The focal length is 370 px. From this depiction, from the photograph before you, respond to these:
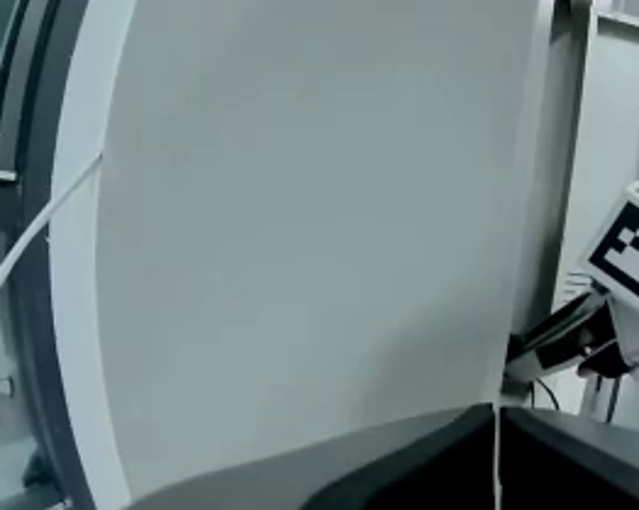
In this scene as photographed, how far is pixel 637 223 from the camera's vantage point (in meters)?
0.170

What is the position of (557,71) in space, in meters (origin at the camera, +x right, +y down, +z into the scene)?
(0.255, -0.217, 0.329)

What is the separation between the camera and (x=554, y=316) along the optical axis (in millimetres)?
275

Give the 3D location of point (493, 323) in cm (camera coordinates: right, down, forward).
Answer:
(6.6, 2.8, 13.2)

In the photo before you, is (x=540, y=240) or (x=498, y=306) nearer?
(x=498, y=306)

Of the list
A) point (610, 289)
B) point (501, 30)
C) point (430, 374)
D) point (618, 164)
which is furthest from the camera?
point (618, 164)

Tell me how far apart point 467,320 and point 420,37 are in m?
0.119

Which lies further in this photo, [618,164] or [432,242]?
[618,164]

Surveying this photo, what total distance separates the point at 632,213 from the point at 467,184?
145 mm

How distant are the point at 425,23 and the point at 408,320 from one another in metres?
0.125

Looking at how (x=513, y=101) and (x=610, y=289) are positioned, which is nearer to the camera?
(x=513, y=101)

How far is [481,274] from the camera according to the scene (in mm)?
131

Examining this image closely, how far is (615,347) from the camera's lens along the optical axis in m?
0.205

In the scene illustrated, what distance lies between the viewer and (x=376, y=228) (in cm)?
15.1

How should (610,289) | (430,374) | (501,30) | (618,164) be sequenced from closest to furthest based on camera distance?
(501,30)
(430,374)
(610,289)
(618,164)

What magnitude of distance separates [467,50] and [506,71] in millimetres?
19

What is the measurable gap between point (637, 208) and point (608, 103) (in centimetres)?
22.5

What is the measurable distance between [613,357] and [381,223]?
21.8 centimetres

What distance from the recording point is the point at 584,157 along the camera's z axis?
1.037 feet

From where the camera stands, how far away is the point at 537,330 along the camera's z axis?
274 millimetres

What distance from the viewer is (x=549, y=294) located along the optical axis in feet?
1.173

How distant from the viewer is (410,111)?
0.458 ft

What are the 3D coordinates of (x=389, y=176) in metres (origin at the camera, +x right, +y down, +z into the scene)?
(0.026, -0.031, 0.146)
